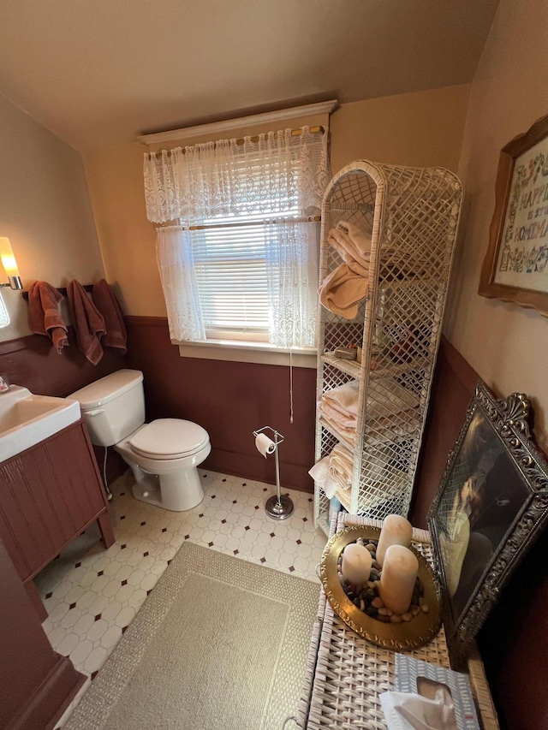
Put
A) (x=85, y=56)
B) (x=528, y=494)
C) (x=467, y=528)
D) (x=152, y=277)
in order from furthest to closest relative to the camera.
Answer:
(x=152, y=277), (x=85, y=56), (x=467, y=528), (x=528, y=494)

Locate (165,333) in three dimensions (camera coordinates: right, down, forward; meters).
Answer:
(-0.71, -0.21, 1.96)

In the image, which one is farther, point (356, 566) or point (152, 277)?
point (152, 277)

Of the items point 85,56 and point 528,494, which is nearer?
point 528,494

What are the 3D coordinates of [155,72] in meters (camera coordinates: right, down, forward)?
(-0.49, -1.22, 1.25)

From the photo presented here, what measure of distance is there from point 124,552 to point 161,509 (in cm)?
30

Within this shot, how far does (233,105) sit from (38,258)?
4.10 feet

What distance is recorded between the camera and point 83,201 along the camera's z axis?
1.80m

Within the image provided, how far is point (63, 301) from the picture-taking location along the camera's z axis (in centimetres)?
173

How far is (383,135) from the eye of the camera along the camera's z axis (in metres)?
1.29

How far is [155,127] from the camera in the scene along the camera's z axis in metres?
1.55

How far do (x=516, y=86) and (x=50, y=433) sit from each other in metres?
1.95

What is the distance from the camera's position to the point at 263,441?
1615mm

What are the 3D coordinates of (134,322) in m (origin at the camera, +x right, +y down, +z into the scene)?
(-0.93, -0.29, 2.01)

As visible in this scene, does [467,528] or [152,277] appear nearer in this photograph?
[467,528]

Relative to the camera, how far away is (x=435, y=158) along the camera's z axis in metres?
1.25

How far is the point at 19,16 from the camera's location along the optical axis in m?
1.06

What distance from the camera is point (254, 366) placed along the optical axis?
183cm

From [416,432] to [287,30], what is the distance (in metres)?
1.57

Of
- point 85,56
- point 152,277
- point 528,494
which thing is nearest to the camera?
point 528,494

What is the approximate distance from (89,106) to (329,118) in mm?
1140

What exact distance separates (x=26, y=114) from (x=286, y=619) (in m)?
2.70

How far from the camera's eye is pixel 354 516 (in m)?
1.03
